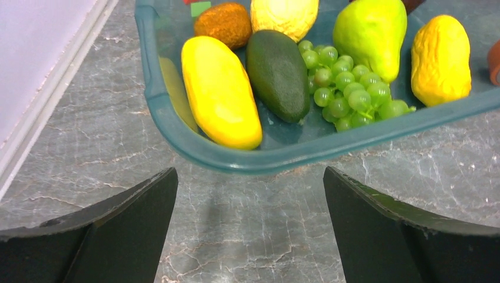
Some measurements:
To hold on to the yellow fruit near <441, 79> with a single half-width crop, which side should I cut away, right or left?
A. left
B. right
A.
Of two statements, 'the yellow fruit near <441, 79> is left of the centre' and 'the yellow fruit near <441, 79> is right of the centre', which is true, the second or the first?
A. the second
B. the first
A.
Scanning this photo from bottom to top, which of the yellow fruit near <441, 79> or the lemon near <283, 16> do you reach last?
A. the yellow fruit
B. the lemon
B.
